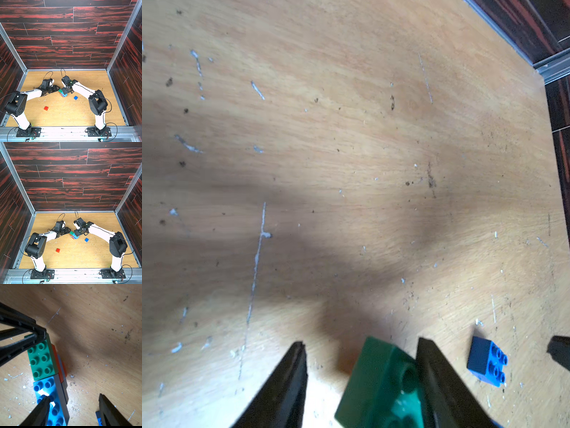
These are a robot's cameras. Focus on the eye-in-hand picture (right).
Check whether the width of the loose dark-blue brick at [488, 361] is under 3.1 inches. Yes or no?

Yes.

